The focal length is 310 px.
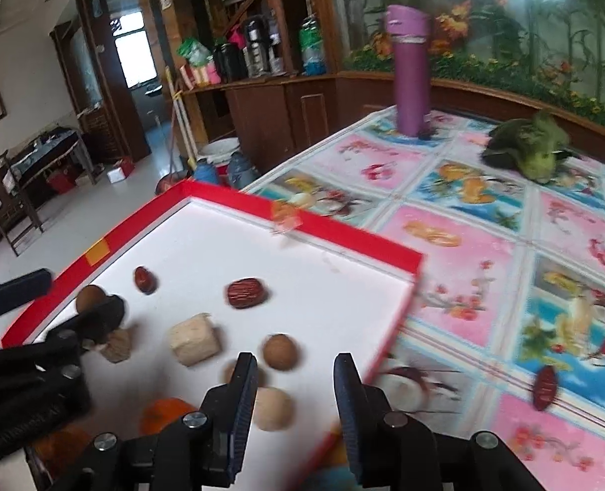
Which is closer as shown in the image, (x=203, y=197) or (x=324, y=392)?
(x=324, y=392)

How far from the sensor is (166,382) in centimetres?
16.5

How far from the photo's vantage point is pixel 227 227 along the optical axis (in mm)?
287

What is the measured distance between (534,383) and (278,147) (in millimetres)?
1581

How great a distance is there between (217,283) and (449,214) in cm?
22.7

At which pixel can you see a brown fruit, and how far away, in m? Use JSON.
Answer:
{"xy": [280, 351], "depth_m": 0.160}

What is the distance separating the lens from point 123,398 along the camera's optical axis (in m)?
0.156

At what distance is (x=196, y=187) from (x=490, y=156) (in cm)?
37.3

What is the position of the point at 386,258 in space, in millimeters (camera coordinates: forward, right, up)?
(221, 62, -9)

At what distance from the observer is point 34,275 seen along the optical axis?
0.143 meters

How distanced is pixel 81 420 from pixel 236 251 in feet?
0.607

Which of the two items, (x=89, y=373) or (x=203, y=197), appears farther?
(x=203, y=197)

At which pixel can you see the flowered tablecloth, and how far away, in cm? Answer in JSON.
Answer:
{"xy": [472, 254], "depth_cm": 23.5}

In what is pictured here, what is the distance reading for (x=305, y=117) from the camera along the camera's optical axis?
142.6 cm

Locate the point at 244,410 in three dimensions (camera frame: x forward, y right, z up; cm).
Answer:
(8.3, -1.8, -5.0)

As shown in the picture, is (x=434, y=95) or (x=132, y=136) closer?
(x=434, y=95)

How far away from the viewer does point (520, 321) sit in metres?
0.177

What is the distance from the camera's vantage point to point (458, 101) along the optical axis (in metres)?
1.028

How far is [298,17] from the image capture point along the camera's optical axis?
1228 millimetres

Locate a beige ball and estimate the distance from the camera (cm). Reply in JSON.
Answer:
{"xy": [271, 408], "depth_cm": 13.9}
